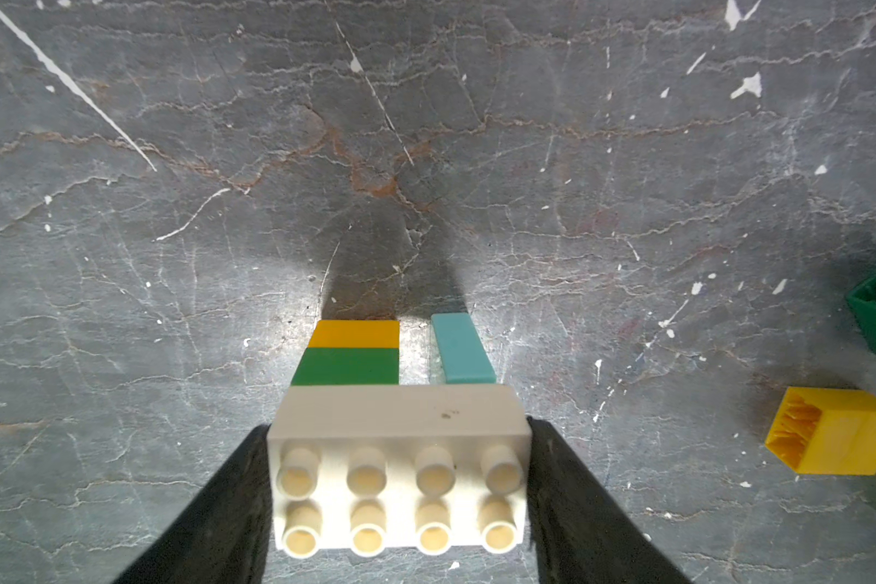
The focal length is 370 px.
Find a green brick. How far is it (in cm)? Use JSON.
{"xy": [330, 366], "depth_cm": 11.5}
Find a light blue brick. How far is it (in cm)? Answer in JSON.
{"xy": [465, 363], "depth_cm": 11.7}
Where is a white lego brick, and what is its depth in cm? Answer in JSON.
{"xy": [378, 434], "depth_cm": 8.4}
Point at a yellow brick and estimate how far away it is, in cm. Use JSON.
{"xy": [374, 334], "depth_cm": 13.4}
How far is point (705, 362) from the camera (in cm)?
16.1
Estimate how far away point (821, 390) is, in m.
0.165
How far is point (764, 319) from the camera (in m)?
0.156
